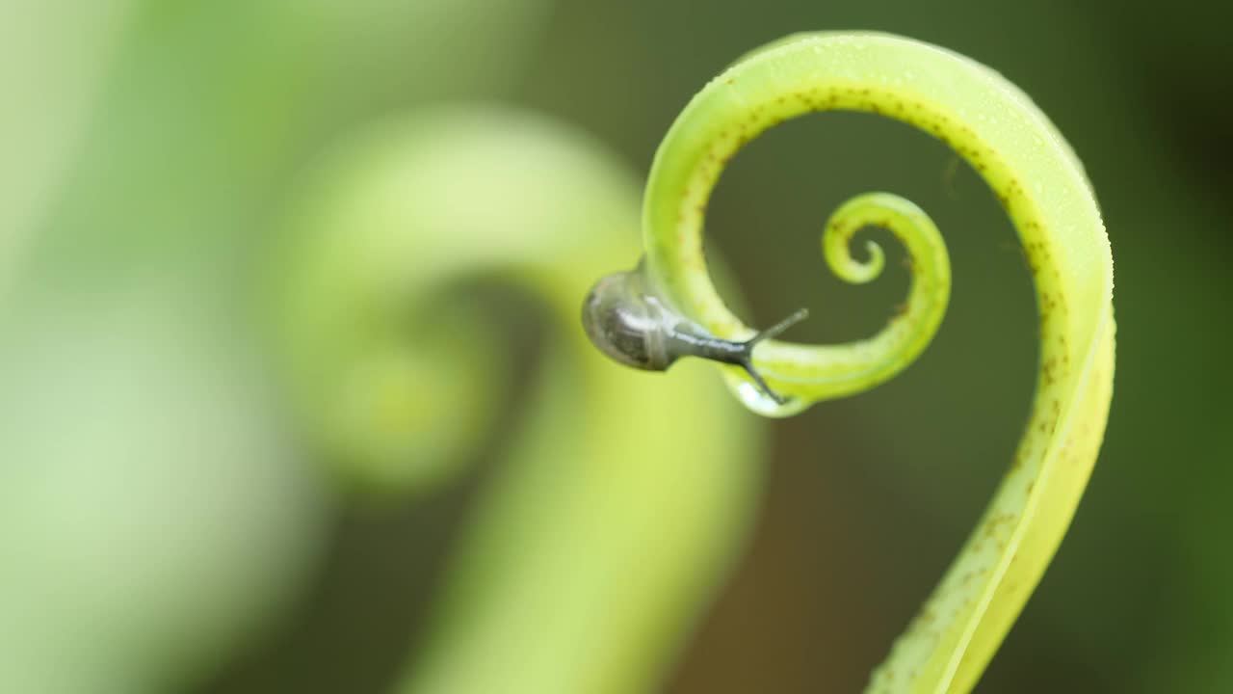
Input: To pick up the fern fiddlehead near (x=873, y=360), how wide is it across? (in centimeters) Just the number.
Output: 1.9
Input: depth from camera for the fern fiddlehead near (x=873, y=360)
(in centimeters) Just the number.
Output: 9.3
